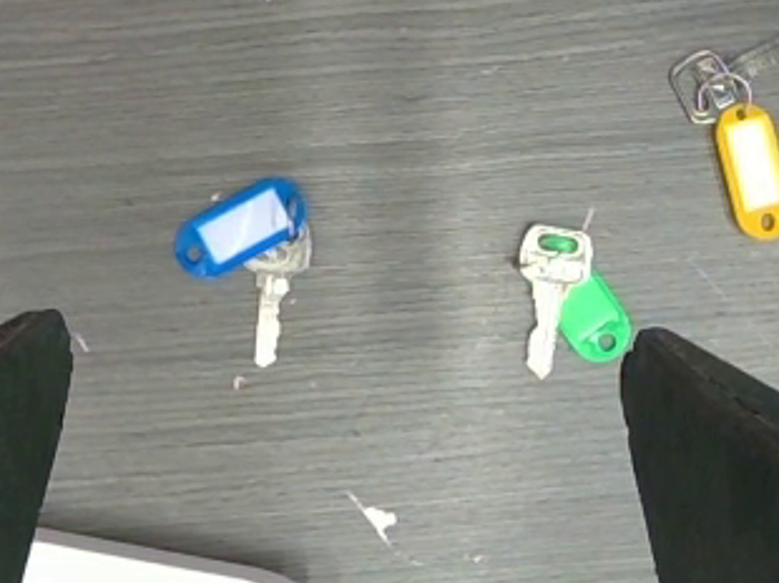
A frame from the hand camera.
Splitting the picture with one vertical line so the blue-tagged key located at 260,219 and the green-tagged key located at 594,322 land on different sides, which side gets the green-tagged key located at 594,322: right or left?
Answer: right
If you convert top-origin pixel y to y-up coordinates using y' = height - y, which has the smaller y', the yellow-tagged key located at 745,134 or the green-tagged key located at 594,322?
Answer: the green-tagged key
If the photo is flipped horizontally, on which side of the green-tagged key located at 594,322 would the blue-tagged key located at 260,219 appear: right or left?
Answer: right
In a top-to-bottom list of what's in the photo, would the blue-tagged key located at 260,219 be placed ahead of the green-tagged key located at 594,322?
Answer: yes
